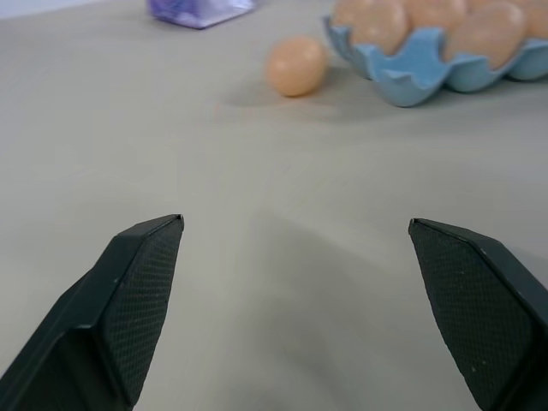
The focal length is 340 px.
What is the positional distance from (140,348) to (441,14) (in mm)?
273

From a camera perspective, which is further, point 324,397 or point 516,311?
point 324,397

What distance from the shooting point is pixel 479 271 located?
0.070m

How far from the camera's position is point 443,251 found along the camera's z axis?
3.32 inches

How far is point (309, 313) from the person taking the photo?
4.66 inches

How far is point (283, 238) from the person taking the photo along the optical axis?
0.498 feet

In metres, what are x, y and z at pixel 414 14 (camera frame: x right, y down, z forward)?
(0.101, -0.138, 0.240)

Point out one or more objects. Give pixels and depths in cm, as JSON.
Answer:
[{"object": "loose egg", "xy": [294, 65], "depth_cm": 23.0}]

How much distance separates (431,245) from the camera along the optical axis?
0.090 metres

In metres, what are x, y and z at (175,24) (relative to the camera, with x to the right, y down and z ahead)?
(-0.135, -0.251, 0.460)

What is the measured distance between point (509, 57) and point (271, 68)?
155 mm

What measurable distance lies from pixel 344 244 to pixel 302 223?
0.075 feet

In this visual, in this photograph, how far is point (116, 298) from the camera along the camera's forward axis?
0.201 feet

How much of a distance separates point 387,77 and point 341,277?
140 mm

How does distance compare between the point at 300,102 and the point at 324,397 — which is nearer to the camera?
the point at 324,397

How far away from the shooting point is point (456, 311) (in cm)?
7.7

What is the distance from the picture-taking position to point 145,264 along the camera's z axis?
0.073 meters
